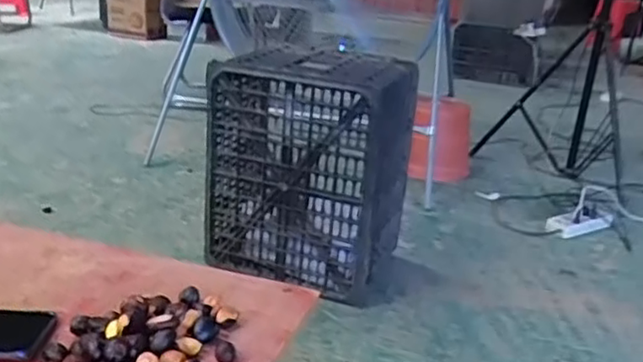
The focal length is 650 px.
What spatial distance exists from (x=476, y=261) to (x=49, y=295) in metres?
1.335

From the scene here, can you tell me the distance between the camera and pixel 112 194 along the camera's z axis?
2.025 meters

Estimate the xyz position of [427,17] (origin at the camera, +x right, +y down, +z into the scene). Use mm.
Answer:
(373, -576, 2300)

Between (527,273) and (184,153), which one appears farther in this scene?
(184,153)

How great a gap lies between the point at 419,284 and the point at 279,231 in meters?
0.384

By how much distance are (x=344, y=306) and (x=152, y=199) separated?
2.689 feet

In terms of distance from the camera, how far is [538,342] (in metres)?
1.417

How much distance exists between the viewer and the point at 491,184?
239.8 cm

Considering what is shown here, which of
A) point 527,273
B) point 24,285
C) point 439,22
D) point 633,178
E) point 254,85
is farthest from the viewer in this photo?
point 633,178

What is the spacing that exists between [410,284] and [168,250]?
0.628 metres

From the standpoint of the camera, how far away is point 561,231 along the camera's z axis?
1981mm

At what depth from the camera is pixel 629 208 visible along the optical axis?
2244mm

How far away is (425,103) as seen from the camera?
7.899 feet

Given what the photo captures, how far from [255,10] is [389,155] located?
4.102ft

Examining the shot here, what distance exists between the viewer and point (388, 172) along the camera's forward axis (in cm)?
145.7

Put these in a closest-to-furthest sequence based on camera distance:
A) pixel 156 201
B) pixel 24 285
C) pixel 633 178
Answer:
pixel 24 285 < pixel 156 201 < pixel 633 178

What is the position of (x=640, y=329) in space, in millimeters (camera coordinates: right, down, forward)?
(727, 339, 1486)

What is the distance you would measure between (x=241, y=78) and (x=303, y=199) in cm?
29.4

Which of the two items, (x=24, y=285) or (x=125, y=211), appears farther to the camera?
(x=125, y=211)

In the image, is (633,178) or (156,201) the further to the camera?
(633,178)

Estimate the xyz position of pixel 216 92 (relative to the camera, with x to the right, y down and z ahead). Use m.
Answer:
(-0.230, -0.195, 1.432)

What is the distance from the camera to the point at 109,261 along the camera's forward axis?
2.390 feet

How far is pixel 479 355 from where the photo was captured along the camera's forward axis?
1.355 meters
